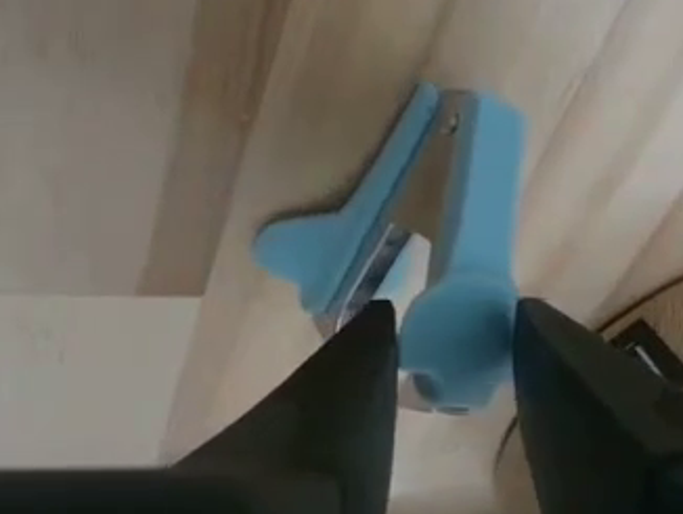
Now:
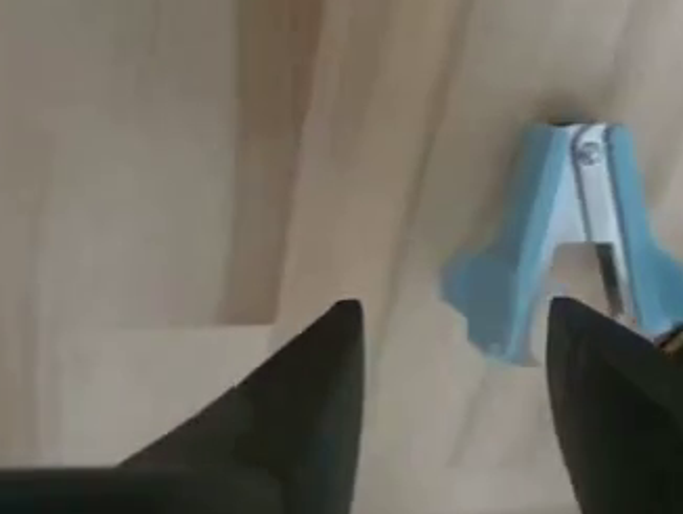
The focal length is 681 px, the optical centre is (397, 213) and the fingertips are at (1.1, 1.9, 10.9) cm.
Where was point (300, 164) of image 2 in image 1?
[258, 120]
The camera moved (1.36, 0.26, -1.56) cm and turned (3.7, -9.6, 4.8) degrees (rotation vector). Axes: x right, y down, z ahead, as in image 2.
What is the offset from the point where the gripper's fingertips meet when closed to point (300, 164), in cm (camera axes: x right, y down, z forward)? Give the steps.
In image 1: (258, 120)
Lens distortion: small
Corrected for the turn = (258, 120) rotated by (-3.7, 9.6, -4.8) degrees = (369, 173)
Parallax in x = 369 - 300 = 69 px
Pixels from centre = 369 - 397 = -28 px
Depth = (focal length · move right - pixels from centre · move ahead) / parallax = (681 · 1.36 - (-28) · (-1.56)) / 69 = (926.16 - 43.68) / 69 = 882.48 / 69 = 12.8 cm
Right of the camera = (x - centre x) · depth / focal length = (300 - 397) · 12.8 / 681 = -1.8 cm
Down from the camera = (y - centre y) · depth / focal length = (164 - 213) · 12.8 / 681 = -0.9 cm
Offset = (right, down, depth) - fingertips = (-1.8, -0.9, 12.8) - (1.1, 1.9, 10.9) = (-2.9, -2.8, 1.9) cm
Is that point where the fingertips would close? no
